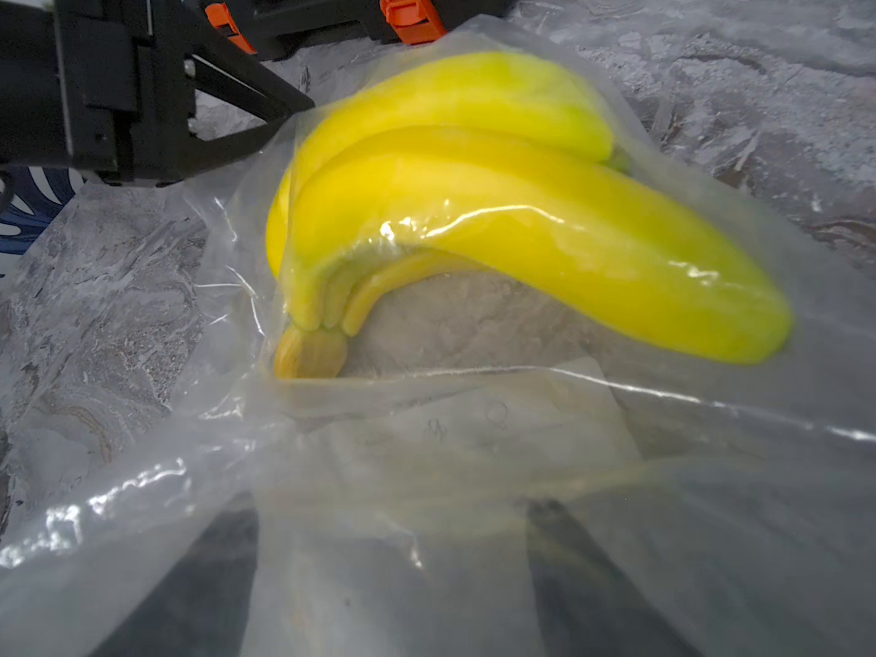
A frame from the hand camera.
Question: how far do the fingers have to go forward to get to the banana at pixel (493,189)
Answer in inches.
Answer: 2.6 in or so.

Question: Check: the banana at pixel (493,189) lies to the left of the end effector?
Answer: no

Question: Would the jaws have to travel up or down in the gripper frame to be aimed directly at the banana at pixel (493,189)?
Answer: It's up.

